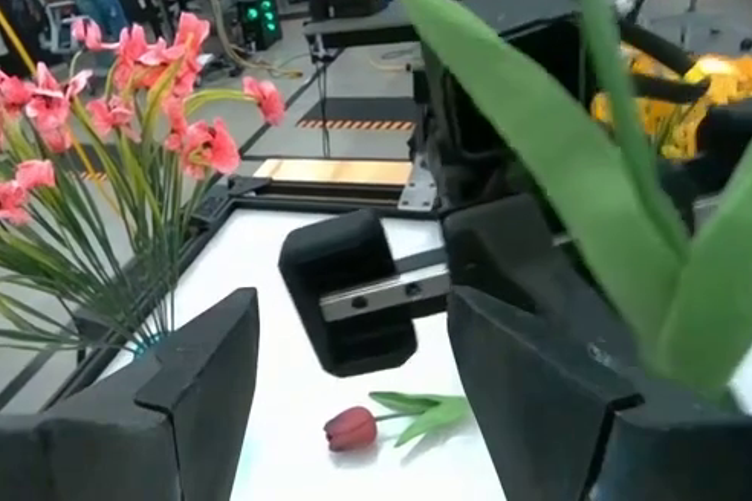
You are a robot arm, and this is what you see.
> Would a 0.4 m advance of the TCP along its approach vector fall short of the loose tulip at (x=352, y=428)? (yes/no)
no
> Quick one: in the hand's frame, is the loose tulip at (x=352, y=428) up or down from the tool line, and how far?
0.263 m down
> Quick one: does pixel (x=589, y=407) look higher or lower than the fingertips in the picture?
lower
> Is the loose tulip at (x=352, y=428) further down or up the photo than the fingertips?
down
